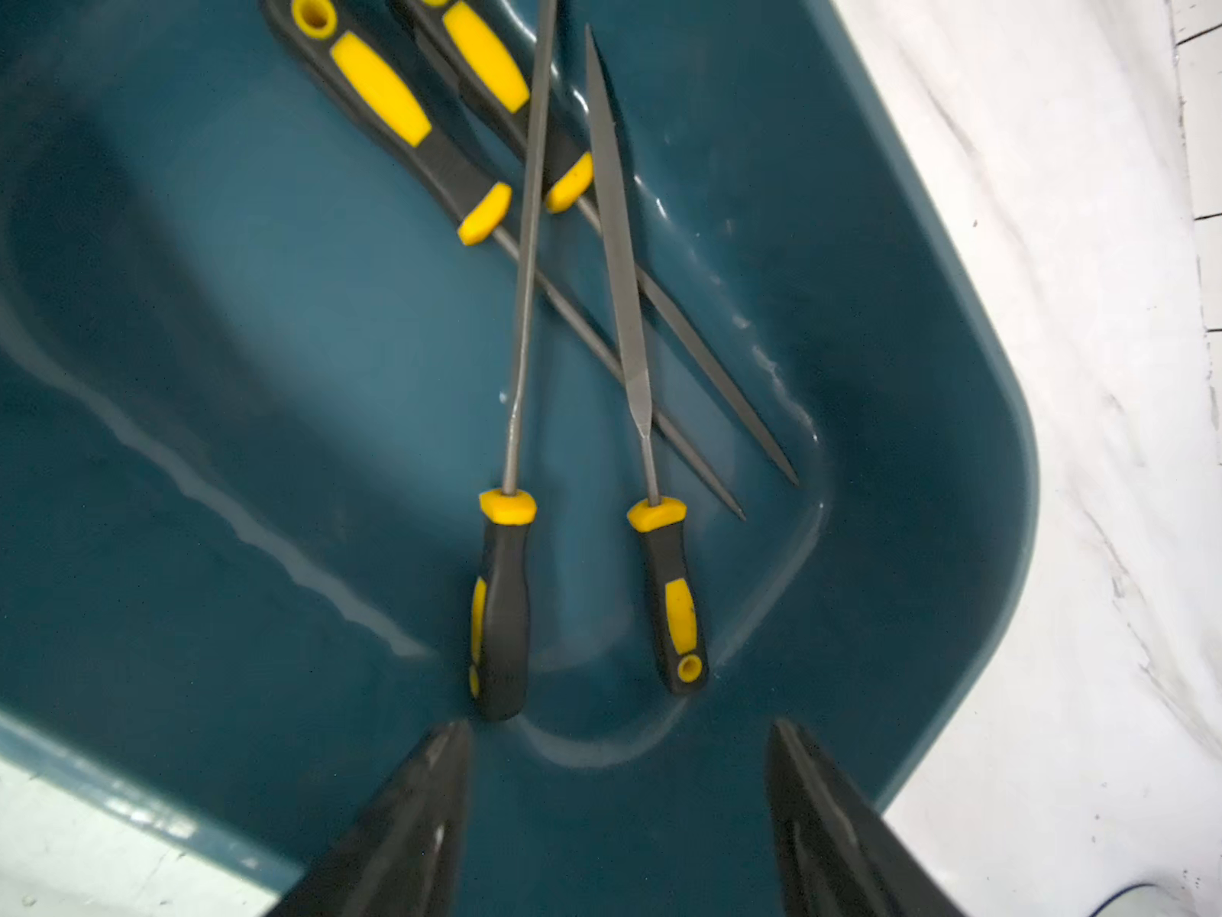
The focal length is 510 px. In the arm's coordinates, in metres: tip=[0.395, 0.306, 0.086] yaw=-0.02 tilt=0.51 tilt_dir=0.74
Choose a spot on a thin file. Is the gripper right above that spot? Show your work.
Thin file: at (504, 587)
Going straight down, the gripper lands at: (542, 611)
Offset right in the picture: about -0.013 m
Offset up in the picture: about 0.014 m
Picture right, in the arm's axes = (cos(yaw), sin(yaw)) = (cos(-0.02), sin(-0.02)) = (1.000, -0.020)
Picture up, in the arm's axes = (-sin(yaw), cos(yaw)) = (0.020, 1.000)
Move = offset right * picture right + offset up * picture up = -0.013 * (1.000, -0.020) + 0.014 * (0.020, 1.000) = (-0.013, 0.014) m
New position = tip + move = (0.395, 0.306) + (-0.013, 0.014) = (0.382, 0.320) m
Distance to move = sqrt((-0.013)^2 + 0.014^2) = 0.019 m
Lined up (within 0.02 m)? 0.019 < 0.02, so yes
